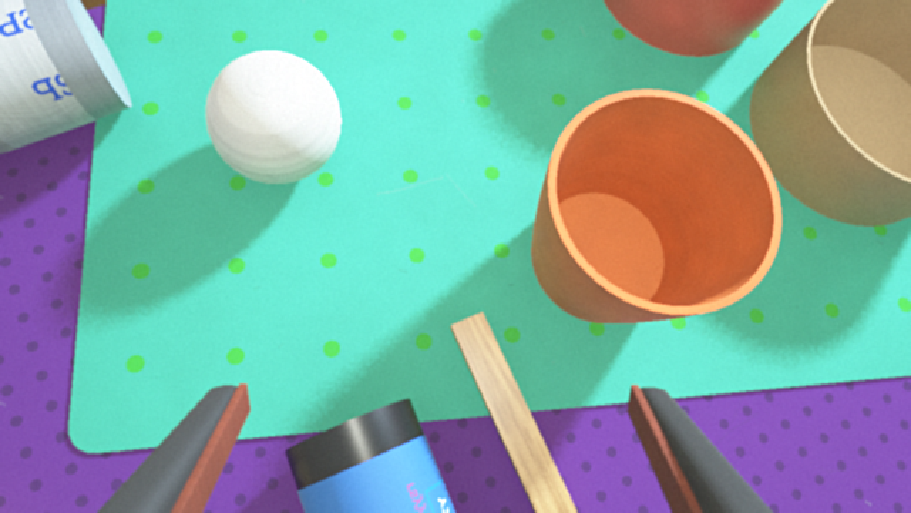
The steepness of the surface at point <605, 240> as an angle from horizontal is 0°.
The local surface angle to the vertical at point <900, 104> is 90°.
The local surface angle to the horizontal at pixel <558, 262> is 83°.
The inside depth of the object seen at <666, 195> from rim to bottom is 2.8 inches.
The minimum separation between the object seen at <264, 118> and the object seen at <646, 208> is 3.6 inches.
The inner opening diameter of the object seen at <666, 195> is 3.3 inches.
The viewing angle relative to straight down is 19°.
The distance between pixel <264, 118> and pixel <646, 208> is 7.1 inches.
